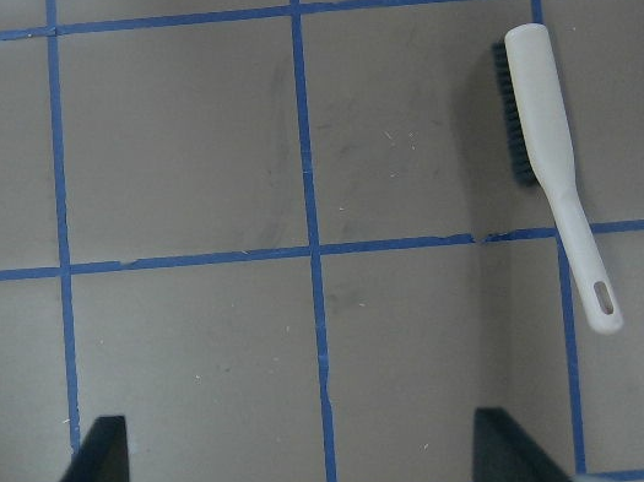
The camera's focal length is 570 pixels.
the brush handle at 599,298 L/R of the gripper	right
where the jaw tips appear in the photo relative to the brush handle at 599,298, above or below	below
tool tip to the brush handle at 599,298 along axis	30 cm
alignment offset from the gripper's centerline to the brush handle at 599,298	right: 26 cm and down: 4 cm
